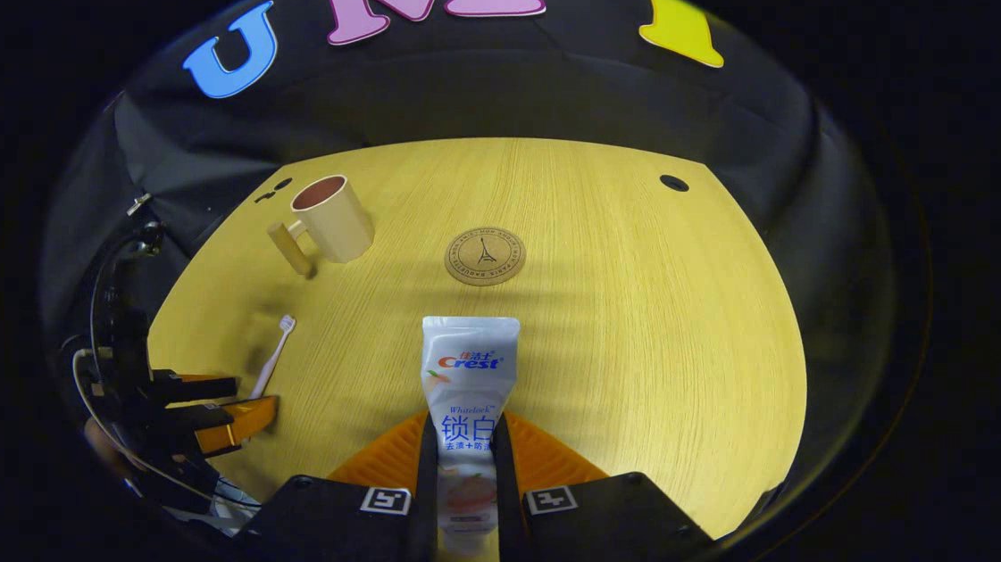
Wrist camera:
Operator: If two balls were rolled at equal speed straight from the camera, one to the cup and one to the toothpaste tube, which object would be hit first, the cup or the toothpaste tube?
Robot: the toothpaste tube
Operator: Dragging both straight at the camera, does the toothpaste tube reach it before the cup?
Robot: yes
